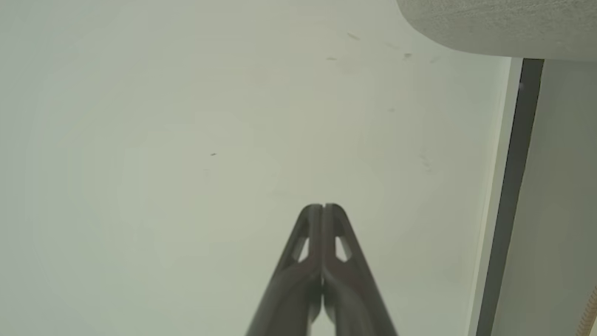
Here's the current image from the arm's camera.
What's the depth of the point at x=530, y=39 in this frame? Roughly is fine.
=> 26 cm
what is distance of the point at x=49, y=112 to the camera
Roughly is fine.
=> 62 cm
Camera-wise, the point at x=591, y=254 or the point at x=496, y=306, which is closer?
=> The point at x=591, y=254
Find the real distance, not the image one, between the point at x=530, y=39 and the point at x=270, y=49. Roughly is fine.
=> 42 cm
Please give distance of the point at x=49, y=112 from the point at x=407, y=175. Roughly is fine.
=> 62 cm
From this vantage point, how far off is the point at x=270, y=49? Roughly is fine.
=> 61 cm
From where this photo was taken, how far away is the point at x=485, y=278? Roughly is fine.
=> 76 cm
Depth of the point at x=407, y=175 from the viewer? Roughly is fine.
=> 68 cm
